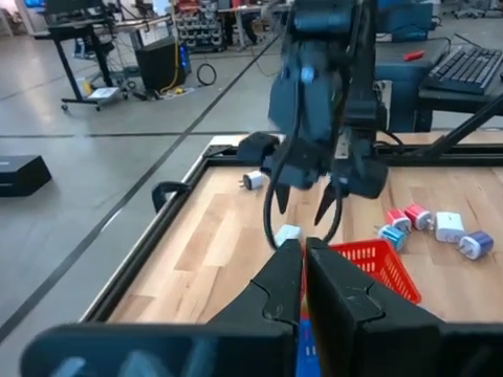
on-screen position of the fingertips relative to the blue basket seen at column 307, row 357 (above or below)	Above.
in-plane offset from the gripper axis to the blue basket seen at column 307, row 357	1.2 in to the right, 10.0 in down.
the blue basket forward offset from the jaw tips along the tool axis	7.9 in.
